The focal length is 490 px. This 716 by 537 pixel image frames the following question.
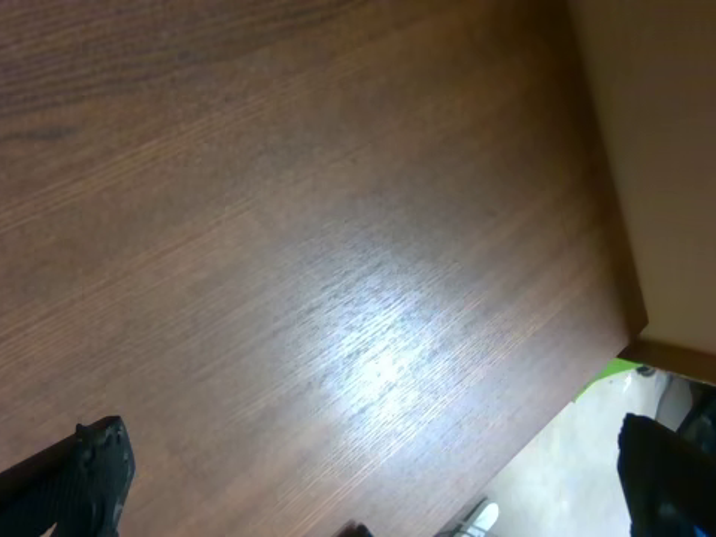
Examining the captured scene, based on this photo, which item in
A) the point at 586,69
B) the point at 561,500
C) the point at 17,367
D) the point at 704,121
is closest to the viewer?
the point at 17,367

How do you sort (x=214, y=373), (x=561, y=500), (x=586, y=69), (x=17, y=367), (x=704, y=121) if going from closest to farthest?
(x=17, y=367) → (x=214, y=373) → (x=704, y=121) → (x=586, y=69) → (x=561, y=500)

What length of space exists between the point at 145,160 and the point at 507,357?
310 mm

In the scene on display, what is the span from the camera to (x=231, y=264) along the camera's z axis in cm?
28.8

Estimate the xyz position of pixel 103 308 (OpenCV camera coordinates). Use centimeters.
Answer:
(-13.5, 2.1, 25.9)

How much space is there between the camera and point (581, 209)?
0.425m

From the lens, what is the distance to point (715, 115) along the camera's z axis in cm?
35.1

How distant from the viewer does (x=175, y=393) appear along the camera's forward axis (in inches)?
11.09

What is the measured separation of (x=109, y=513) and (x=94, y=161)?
0.685 ft

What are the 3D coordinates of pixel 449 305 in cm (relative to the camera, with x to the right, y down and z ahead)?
(7.0, 2.8, 36.9)

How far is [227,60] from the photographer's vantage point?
27.2 centimetres

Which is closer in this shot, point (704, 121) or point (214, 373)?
point (214, 373)

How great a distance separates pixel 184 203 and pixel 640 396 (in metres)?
1.810

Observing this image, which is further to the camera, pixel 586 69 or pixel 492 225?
pixel 586 69

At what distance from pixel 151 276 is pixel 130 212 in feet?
0.119

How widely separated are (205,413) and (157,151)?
0.154 metres

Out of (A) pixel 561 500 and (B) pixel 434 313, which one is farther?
(A) pixel 561 500

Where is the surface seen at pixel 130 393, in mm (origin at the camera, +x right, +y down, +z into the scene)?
(-127, 69, 270)

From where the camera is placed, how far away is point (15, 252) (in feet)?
0.779

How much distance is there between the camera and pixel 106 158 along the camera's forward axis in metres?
0.251

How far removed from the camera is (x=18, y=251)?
0.238 metres

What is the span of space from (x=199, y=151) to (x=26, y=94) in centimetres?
8.3

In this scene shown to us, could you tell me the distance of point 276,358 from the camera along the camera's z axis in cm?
30.8
